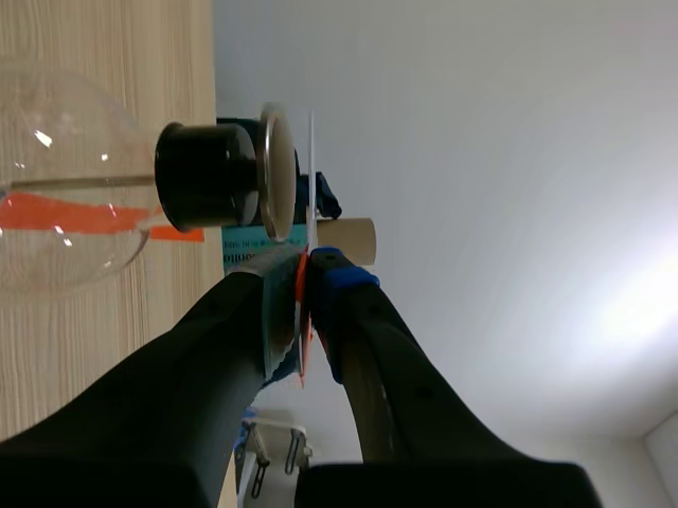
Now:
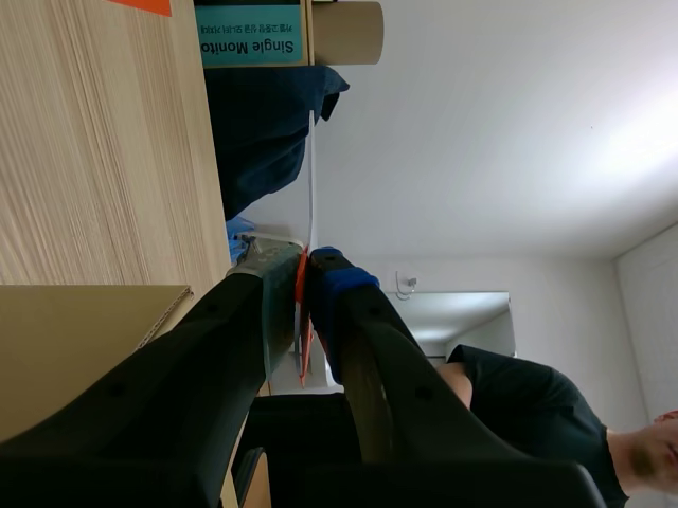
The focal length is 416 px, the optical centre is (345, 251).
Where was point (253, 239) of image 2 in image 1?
[254, 426]
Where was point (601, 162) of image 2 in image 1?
[597, 336]
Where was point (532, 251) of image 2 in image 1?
[550, 431]
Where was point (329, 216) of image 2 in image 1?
[334, 399]
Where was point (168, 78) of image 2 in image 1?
[196, 287]
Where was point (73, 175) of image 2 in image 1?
hidden
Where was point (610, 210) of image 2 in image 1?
[621, 383]
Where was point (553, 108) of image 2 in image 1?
[538, 289]
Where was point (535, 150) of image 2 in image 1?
[530, 327]
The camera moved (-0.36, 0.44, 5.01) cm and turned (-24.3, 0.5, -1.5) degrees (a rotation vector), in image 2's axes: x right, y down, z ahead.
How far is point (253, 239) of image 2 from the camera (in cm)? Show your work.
In image 1: (254, 426)
Lens distortion: small
Without the rotation = (254, 426) rotated by (24.3, -0.5, 1.5) degrees = (255, 238)
Shift in x = 255 - 253 = 2 px, too small to triangulate
Depth by eye: about 214.4 cm
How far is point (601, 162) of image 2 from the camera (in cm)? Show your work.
In image 1: (597, 336)
Lens distortion: small
Without the rotation = (597, 336) rotated by (24.3, -0.5, 1.5) degrees = (592, 164)
Shift in x = 592 - 601 = -9 px, too small to triangulate
Depth by eye: about 150.9 cm
